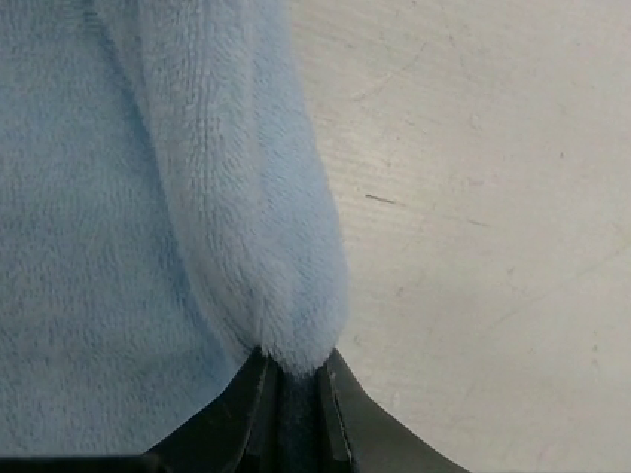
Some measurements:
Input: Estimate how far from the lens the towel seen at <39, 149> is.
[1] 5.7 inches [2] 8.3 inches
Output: [1] 5.7 inches
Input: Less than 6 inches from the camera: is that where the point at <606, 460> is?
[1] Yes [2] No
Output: [2] No
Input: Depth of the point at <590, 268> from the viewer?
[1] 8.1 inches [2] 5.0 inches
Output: [1] 8.1 inches
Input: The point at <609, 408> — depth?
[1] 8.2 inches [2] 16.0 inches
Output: [1] 8.2 inches
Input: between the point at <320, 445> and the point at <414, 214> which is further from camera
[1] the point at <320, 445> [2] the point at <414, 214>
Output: [2] the point at <414, 214>
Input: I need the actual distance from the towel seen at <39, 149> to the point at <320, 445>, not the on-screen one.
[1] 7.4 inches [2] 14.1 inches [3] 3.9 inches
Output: [3] 3.9 inches
